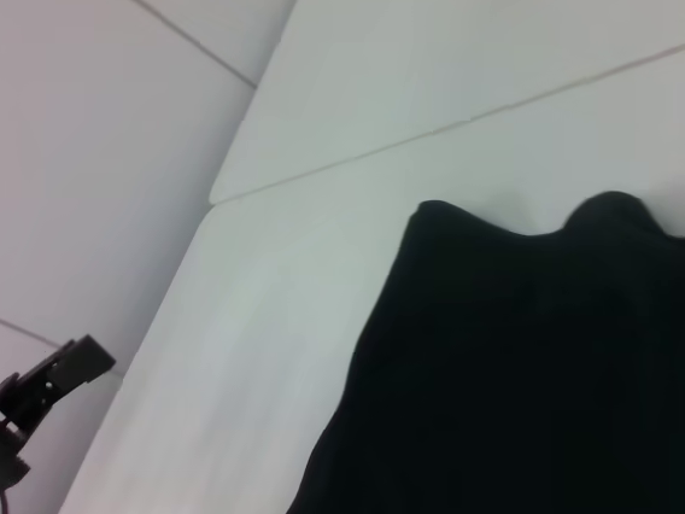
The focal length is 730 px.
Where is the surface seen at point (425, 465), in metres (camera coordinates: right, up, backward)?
(0.041, -0.104, -0.365)

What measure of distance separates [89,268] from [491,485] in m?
0.614

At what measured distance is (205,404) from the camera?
608 millimetres

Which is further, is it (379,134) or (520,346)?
(379,134)

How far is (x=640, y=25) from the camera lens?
1.355 ft

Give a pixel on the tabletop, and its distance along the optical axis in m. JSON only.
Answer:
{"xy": [473, 112], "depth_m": 0.505}

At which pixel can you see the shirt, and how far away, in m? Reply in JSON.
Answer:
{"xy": [536, 389], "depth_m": 0.336}

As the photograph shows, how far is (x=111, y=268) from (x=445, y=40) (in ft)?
1.533

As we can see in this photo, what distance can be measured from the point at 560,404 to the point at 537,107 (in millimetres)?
206

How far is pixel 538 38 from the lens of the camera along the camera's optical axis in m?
0.487

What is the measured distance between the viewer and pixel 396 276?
0.448 m

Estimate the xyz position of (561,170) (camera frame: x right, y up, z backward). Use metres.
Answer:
(0.122, 0.048, -0.406)

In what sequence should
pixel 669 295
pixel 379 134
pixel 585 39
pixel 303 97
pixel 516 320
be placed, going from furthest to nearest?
pixel 303 97 → pixel 379 134 → pixel 585 39 → pixel 516 320 → pixel 669 295

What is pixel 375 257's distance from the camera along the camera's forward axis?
51.3 cm

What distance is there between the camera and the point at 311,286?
0.565m

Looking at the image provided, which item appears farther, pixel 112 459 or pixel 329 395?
pixel 112 459

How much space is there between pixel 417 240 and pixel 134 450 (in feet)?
1.233

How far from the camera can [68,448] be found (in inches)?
32.30

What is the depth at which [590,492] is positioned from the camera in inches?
11.44
